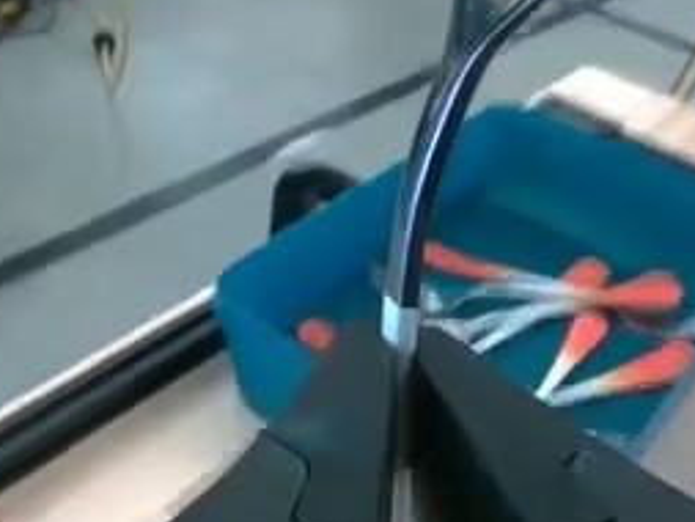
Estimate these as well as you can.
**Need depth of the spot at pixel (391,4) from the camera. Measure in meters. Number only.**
2.95

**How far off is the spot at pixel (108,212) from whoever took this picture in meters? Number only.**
1.99

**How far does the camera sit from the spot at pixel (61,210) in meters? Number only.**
1.98

